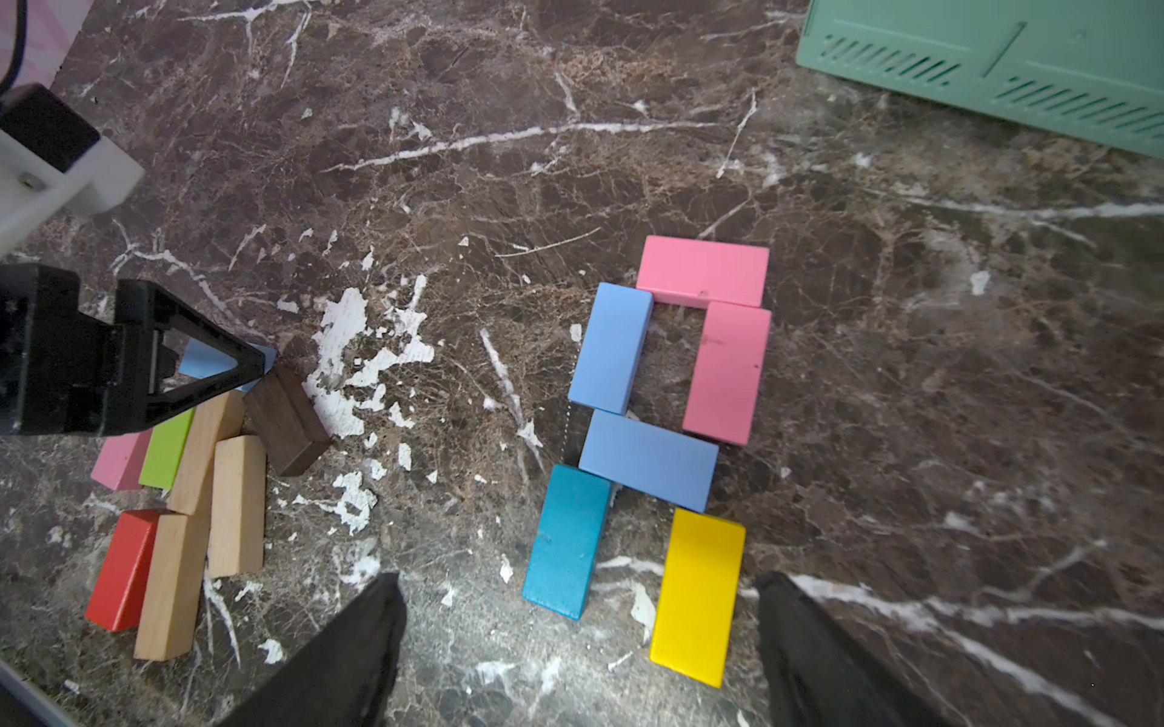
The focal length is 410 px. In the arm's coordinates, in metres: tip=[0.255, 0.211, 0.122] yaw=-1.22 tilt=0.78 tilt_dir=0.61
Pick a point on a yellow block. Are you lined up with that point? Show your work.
Yellow block: pixel (705, 554)
Where the gripper would land if lowered vertically: (636, 541)
Offset right in the image ~ 0.032 m
Offset up in the image ~ -0.002 m
Image right, in the arm's axes = (cos(yaw), sin(yaw)) = (cos(-1.22), sin(-1.22)) = (0.344, -0.939)
Image up, in the arm's axes = (-sin(yaw), cos(yaw)) = (0.939, 0.344)
Move = offset right * image right + offset up * image up = 0.032 * (0.344, -0.939) + (-0.002) * (0.939, 0.344) = (0.009, -0.031) m
New position = tip + move = (0.255, 0.211) + (0.009, -0.031) = (0.264, 0.180) m
Length of the move = sqrt(0.009**2 + (-0.031)**2) = 0.032 m
Lined up (within 0.02 m)? 0.032 >= 0.02, so no
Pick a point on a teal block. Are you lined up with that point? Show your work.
Teal block: pixel (564, 554)
Where the gripper would land if lowered vertically: (636, 541)
Offset right in the image ~ -0.031 m
Offset up in the image ~ -0.004 m
Image right, in the arm's axes = (cos(yaw), sin(yaw)) = (cos(-1.22), sin(-1.22)) = (0.344, -0.939)
Image up, in the arm's axes = (-sin(yaw), cos(yaw)) = (0.939, 0.344)
Move = offset right * image right + offset up * image up = -0.031 * (0.344, -0.939) + (-0.004) * (0.939, 0.344) = (-0.014, 0.028) m
New position = tip + move = (0.255, 0.211) + (-0.014, 0.028) = (0.241, 0.239) m
Length of the move = sqrt((-0.014)**2 + 0.028**2) = 0.031 m
Lined up (within 0.02 m)? 0.031 >= 0.02, so no
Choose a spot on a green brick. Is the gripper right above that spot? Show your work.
Green brick: pixel (167, 443)
Where the gripper would land if lowered vertically: (636, 541)
Offset right in the image ~ -0.301 m
Offset up in the image ~ 0.048 m
Image right, in the arm's axes = (cos(yaw), sin(yaw)) = (cos(-1.22), sin(-1.22)) = (0.344, -0.939)
Image up, in the arm's axes = (-sin(yaw), cos(yaw)) = (0.939, 0.344)
Move = offset right * image right + offset up * image up = -0.301 * (0.344, -0.939) + 0.048 * (0.939, 0.344) = (-0.058, 0.299) m
New position = tip + move = (0.255, 0.211) + (-0.058, 0.299) = (0.197, 0.510) m
Length of the move = sqrt((-0.058)**2 + 0.299**2) = 0.305 m
Lined up (within 0.02 m)? 0.305 >= 0.02, so no
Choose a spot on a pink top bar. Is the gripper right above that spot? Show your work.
Pink top bar: pixel (693, 274)
Where the gripper would land if lowered vertically: (636, 541)
Offset right in the image ~ 0.035 m
Offset up in the image ~ 0.119 m
Image right, in the arm's axes = (cos(yaw), sin(yaw)) = (cos(-1.22), sin(-1.22)) = (0.344, -0.939)
Image up, in the arm's axes = (-sin(yaw), cos(yaw)) = (0.939, 0.344)
Move = offset right * image right + offset up * image up = 0.035 * (0.344, -0.939) + 0.119 * (0.939, 0.344) = (0.124, 0.008) m
New position = tip + move = (0.255, 0.211) + (0.124, 0.008) = (0.379, 0.219) m
Length of the move = sqrt(0.124**2 + 0.008**2) = 0.124 m
Lined up (within 0.02 m)? 0.124 >= 0.02, so no
